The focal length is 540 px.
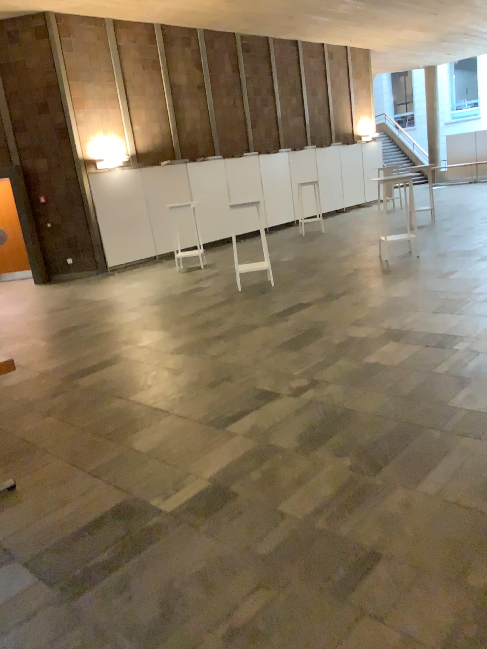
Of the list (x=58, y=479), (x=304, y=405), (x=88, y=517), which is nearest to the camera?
(x=88, y=517)

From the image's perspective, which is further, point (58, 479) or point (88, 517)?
point (58, 479)

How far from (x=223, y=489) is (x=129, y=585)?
709mm

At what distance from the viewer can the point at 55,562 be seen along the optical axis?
7.70ft

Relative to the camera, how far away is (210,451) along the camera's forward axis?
10.3 ft

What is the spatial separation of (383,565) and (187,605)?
0.76 metres

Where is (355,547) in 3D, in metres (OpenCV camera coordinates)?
(0.46, 0.93, 2.20)

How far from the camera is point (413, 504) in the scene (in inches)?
95.4

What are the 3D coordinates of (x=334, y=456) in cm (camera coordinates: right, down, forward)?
(49, 74, 290)

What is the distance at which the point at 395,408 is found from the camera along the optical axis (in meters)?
3.36

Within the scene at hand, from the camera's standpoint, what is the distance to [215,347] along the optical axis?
16.1 feet

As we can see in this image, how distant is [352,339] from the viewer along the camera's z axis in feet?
15.1

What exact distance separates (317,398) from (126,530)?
1599mm

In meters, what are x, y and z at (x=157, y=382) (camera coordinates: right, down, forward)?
(-0.67, 0.52, 4.29)

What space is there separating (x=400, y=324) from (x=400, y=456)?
218cm

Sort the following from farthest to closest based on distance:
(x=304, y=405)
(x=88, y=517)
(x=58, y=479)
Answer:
(x=304, y=405) > (x=58, y=479) > (x=88, y=517)

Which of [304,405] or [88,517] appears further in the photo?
[304,405]

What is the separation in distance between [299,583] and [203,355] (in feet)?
9.34

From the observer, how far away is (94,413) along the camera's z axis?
12.7 feet

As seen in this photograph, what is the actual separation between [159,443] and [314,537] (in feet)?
4.28

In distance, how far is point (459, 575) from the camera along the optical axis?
1989 millimetres

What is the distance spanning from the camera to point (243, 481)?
278cm
